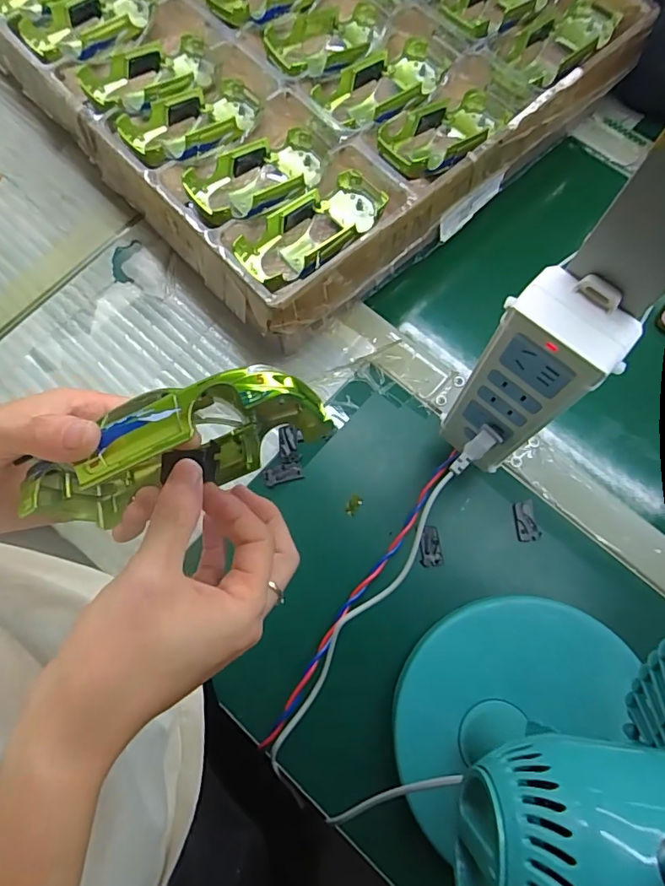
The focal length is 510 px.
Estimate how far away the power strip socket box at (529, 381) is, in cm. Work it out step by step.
Opposite edges: (584, 282), (453, 446)
True size ≈ 12.6 cm
Apparent size = √((584 - 453)² + (446 - 282)²) = 210 px
Depth = focal length × true size / apparent size = 510 × 12.6 / 210 = 30.6 cm
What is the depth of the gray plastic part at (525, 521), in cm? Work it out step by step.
Opposite edges: (520, 501), (532, 542)
True size ≈ 3.6 cm
Apparent size = √((532 - 520)² + (542 - 501)²) = 43 px
Depth = focal length × true size / apparent size = 510 × 3.6 / 43 = 42.7 cm
